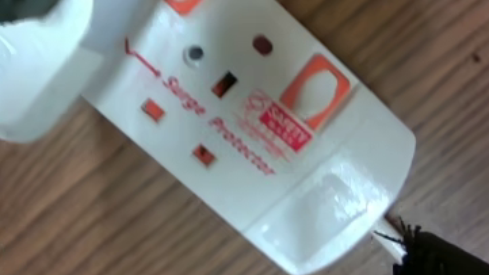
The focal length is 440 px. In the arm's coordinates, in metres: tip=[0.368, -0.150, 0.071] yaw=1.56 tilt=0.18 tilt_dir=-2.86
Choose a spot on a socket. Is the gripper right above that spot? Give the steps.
Socket: pixel (237, 111)
Where the gripper would land: (203, 161)
Gap right in the image ≈ 0.011 m
Gap up in the image ≈ 0.018 m
Image right, in the arm's axes = (cos(yaw), sin(yaw)) = (cos(1.56), sin(1.56)) = (0.011, 1.000)
Image up, in the arm's axes = (-sin(yaw), cos(yaw)) = (-1.000, 0.011)
Move = gap right × image right + gap up × image up = 0.011 × (0.011, 1.000) + 0.018 × (-1.000, 0.011) = (-0.018, 0.011) m
Goal = tip + move = (0.368, -0.150) + (-0.018, 0.011) = (0.350, -0.139) m
Distance to move = √((-0.018)² + 0.011²) = 0.021 m
Lined up (within 0.02 m)? 0.021 ≥ 0.02, so no
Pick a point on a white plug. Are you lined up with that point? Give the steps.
White plug: pixel (6, 68)
Where the gripper would land: (203, 161)
Gap right in the image ≈ -0.048 m
Gap up in the image ≈ 0.036 m
Image right, in the arm's axes = (cos(yaw), sin(yaw)) = (cos(1.56), sin(1.56)) = (0.011, 1.000)
Image up, in the arm's axes = (-sin(yaw), cos(yaw)) = (-1.000, 0.011)
Move = gap right × image right + gap up × image up = -0.048 × (0.011, 1.000) + 0.036 × (-1.000, 0.011) = (-0.037, -0.048) m
Goal = tip + move = (0.368, -0.150) + (-0.037, -0.048) = (0.331, -0.198) m
Distance to move = √((-0.037)² + (-0.048)²) = 0.061 m
Lined up (within 0.02 m)? 0.061 ≥ 0.02, so no
